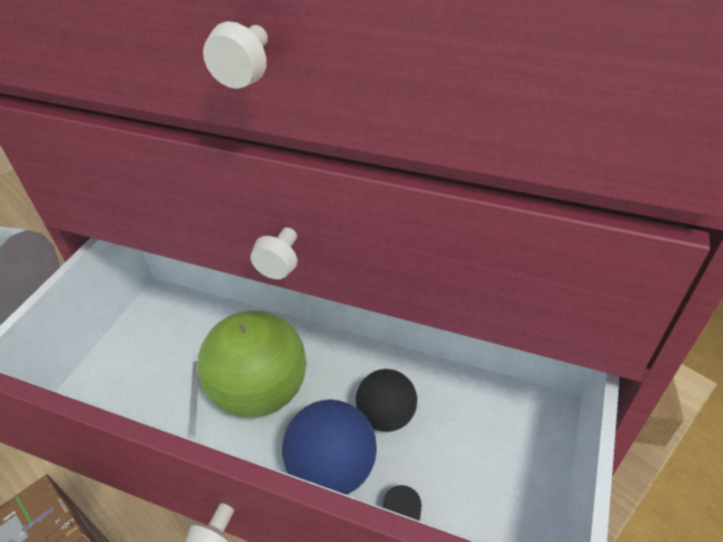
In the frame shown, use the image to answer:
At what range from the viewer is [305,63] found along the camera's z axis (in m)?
0.27

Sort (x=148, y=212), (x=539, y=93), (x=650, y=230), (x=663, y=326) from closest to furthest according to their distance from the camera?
(x=539, y=93), (x=650, y=230), (x=663, y=326), (x=148, y=212)

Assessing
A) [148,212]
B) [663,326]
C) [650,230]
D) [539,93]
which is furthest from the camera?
[148,212]

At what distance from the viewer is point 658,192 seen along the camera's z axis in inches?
9.89

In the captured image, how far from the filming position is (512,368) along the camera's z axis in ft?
1.56

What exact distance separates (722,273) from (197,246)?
31.2cm

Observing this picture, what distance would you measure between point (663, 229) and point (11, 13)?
13.95 inches

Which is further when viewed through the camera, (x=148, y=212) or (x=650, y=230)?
(x=148, y=212)

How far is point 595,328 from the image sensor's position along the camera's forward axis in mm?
319

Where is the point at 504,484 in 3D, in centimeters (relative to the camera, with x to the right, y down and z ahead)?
(10.4, 15.5, 42.0)

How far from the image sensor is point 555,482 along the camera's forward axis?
42.0cm

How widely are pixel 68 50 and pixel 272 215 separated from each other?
0.14 metres

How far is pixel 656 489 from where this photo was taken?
4.499 ft

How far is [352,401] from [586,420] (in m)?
0.18

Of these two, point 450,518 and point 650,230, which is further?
point 450,518

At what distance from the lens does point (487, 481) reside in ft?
1.38

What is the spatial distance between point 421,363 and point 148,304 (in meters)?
0.27

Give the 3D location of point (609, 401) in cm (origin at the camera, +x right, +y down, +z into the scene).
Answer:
(15.8, 8.3, 36.9)

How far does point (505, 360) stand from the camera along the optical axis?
0.47m

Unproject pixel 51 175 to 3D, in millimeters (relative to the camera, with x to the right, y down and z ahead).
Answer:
(-216, -66, 403)

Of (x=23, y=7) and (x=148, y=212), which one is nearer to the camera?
(x=23, y=7)

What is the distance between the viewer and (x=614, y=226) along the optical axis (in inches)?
10.74

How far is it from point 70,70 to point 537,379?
0.40 m
